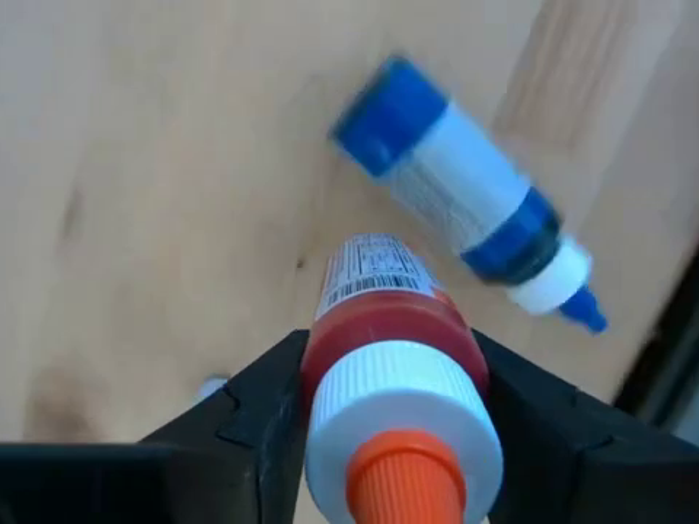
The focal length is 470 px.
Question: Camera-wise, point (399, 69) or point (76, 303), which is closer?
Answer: Point (399, 69)

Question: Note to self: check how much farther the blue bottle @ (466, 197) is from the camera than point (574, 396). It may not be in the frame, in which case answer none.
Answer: 7.2cm

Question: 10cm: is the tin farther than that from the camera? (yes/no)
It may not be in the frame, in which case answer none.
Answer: none

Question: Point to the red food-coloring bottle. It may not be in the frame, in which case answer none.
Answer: (386, 382)

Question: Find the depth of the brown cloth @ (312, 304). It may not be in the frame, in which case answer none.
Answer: none

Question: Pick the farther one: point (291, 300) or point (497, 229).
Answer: Point (291, 300)

